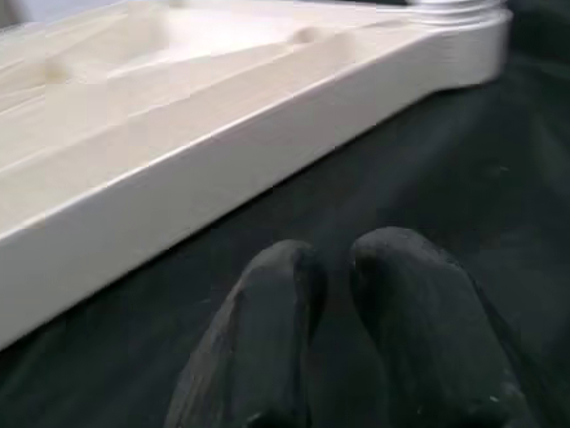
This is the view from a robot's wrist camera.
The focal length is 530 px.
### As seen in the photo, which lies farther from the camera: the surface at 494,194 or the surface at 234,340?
The surface at 494,194

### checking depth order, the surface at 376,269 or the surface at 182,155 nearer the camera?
The surface at 376,269

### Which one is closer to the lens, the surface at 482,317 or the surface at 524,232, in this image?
The surface at 482,317

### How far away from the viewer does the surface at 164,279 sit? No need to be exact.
8 inches

